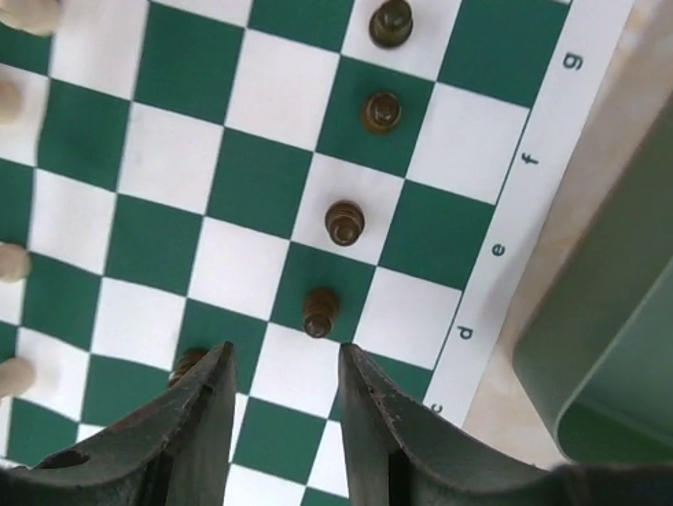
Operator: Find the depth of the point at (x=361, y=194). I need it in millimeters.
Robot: roughly 216 mm
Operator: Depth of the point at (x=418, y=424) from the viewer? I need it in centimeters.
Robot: roughly 9 cm
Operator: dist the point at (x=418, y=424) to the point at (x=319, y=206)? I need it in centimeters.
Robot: roughly 14 cm
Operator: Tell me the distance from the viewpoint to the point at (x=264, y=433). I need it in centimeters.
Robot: roughly 24 cm
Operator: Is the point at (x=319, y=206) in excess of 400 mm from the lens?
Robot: no
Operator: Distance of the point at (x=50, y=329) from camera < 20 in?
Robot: yes
